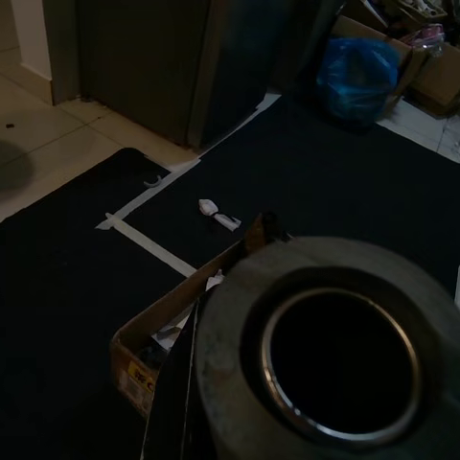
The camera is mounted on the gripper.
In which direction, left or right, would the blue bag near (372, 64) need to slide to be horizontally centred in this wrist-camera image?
left

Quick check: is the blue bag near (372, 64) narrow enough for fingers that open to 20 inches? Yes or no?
yes

